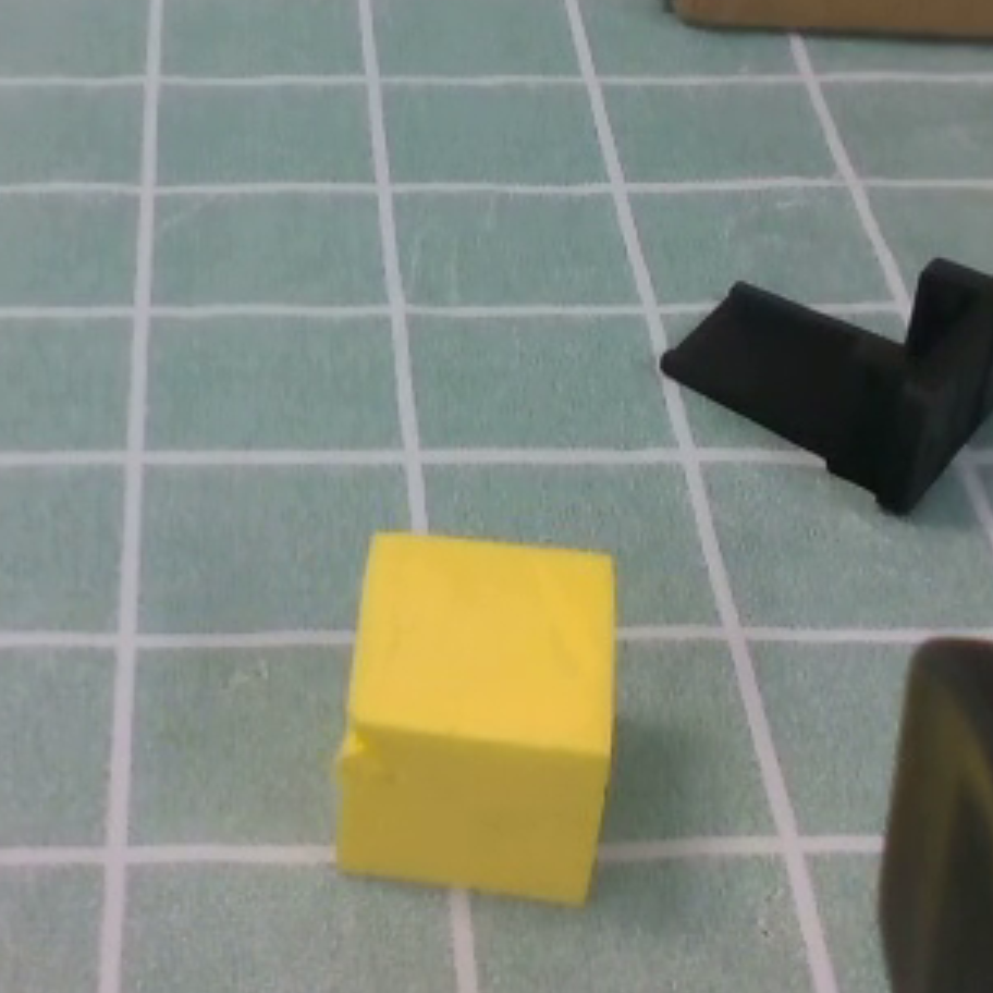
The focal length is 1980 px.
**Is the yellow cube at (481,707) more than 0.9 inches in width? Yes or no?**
yes

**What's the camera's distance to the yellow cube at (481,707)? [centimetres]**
25.7 centimetres

